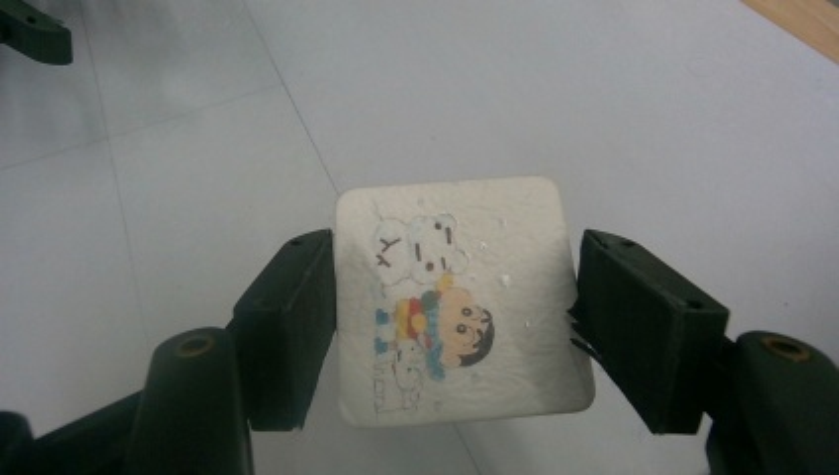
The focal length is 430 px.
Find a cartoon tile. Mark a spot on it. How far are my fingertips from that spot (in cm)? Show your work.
Where the fingertips would meet: pixel (452, 262), depth ≈ 11.2 cm
Cartoon tile: pixel (456, 264), depth ≈ 8.7 cm
Ahead = object depth - fingertip depth = 8.7 - 11.2 = -2.5 cm
Right of the fingertips ≈ -0.1 cm
Down from the fingertips ≈ -0.1 cm
Distance = sqrt(ahead^2 + right^2 + down^2) = sqrt((-2.5)^2 + (-0.1)^2 + (-0.1)^2) = 2.5 cm
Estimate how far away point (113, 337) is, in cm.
16.7
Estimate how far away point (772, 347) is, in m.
0.063
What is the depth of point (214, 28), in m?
0.259
